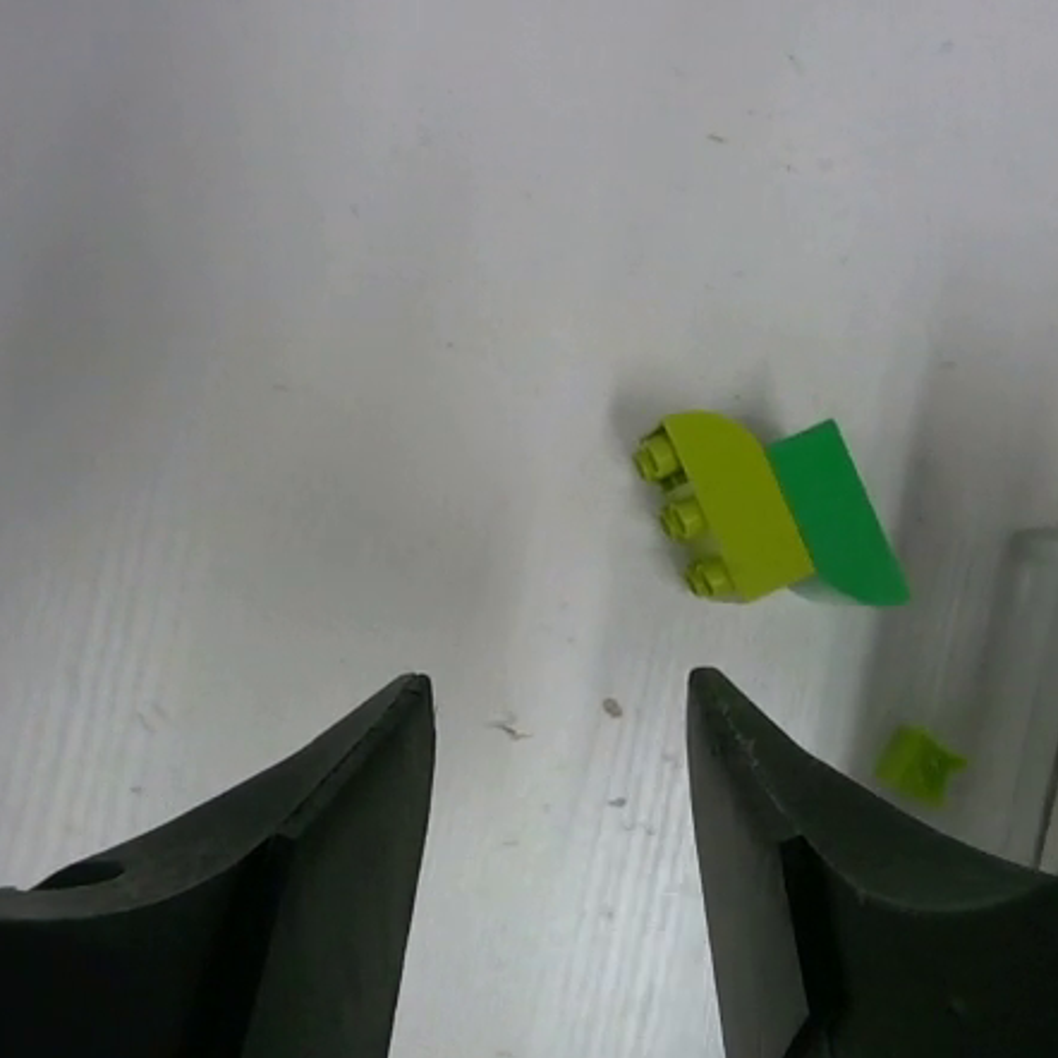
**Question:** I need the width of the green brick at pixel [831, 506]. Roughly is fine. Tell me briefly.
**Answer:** Roughly 17 millimetres.

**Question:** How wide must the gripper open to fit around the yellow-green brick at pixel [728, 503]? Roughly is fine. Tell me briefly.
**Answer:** Close to 29 millimetres.

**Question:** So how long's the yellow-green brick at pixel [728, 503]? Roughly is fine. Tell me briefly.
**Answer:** close to 46 millimetres

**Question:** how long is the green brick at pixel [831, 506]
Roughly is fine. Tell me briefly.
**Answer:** 44 millimetres.

